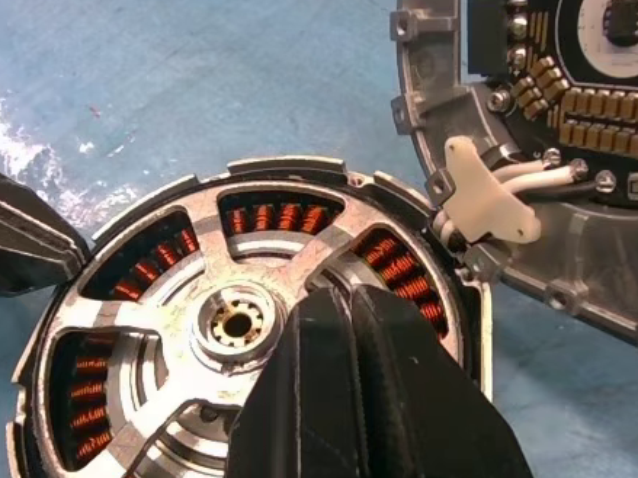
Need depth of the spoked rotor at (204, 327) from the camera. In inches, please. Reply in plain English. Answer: I'd say 4.4 in.
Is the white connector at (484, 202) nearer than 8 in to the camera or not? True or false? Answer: true
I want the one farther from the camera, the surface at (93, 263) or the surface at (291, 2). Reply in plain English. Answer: The surface at (291, 2) is further away.
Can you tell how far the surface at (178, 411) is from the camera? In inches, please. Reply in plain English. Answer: The surface at (178, 411) sits about 4.2 in away.
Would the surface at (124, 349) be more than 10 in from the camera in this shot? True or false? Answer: false
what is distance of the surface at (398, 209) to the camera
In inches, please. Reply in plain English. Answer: It's about 4.9 in away.
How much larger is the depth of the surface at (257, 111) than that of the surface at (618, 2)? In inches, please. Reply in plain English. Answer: 4.2 in, approximately.
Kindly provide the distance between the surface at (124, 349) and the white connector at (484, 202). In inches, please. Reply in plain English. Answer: That's roughly 3.1 in.
